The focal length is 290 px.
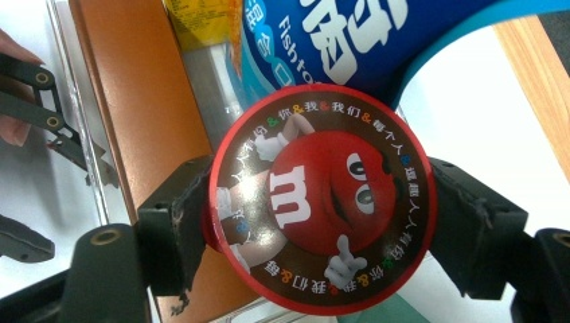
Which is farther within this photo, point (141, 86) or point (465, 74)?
point (465, 74)

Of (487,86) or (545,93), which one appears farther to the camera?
(545,93)

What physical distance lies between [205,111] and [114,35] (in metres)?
0.08

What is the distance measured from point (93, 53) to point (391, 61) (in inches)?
6.11

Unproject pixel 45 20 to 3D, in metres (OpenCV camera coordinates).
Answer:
(-0.177, -0.103, 0.214)

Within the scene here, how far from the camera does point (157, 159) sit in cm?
14.7

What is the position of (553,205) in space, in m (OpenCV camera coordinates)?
(0.233, 0.038, 0.252)

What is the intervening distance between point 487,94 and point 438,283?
0.569ft

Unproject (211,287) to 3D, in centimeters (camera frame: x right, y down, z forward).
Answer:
(-3.5, 6.0, 13.8)

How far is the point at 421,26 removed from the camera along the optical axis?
0.06 metres

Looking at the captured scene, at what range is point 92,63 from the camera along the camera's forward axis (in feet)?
0.50

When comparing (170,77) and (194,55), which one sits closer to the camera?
(170,77)

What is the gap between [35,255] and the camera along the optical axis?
15.1 centimetres

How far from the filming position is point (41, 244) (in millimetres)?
158

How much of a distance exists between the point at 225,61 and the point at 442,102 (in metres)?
0.19

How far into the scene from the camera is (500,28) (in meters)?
0.31

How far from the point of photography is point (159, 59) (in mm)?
159

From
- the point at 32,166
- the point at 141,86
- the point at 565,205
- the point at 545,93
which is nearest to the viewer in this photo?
the point at 141,86

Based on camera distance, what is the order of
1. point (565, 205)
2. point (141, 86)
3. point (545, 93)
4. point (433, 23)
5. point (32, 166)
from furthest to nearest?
point (545, 93)
point (565, 205)
point (32, 166)
point (141, 86)
point (433, 23)

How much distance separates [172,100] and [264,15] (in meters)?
0.07

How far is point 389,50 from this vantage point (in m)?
0.07

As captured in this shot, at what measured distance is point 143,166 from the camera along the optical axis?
5.71 inches

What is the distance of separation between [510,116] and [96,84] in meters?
0.32
